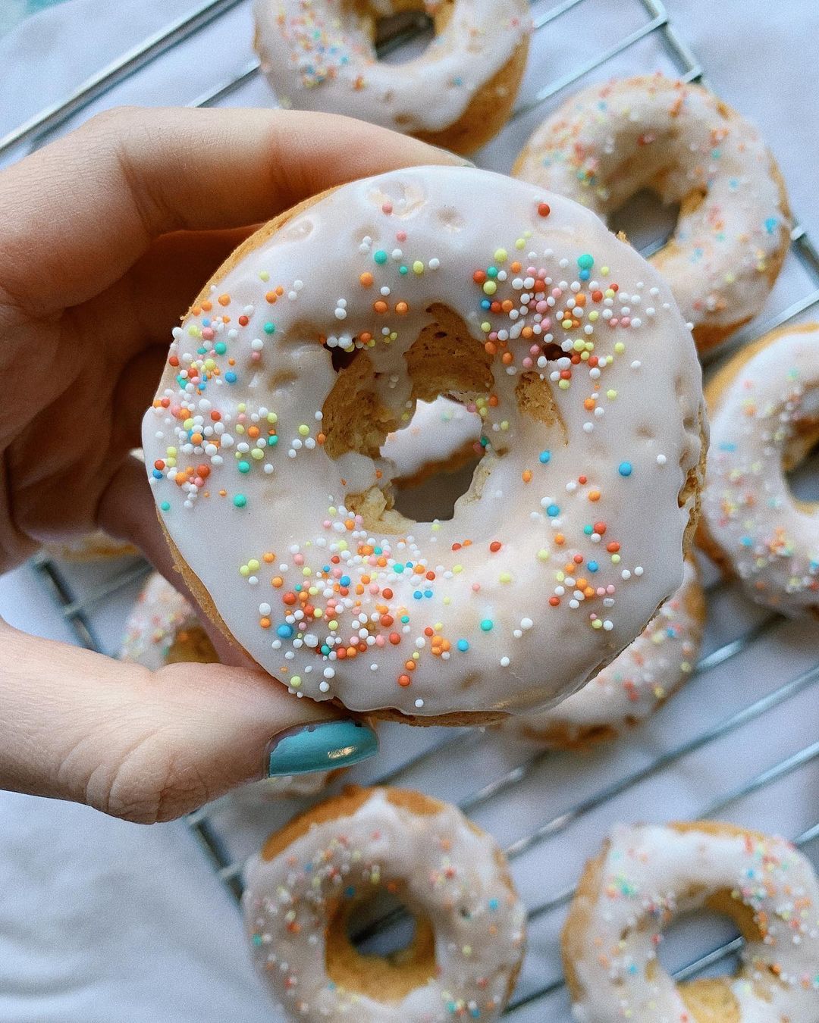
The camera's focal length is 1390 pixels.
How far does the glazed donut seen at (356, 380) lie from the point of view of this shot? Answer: around 20.6cm
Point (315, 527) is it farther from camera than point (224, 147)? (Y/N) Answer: N
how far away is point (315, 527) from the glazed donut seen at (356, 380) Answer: around 2.4cm
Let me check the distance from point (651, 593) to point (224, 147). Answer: around 10.3cm
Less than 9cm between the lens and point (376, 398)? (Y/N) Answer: N
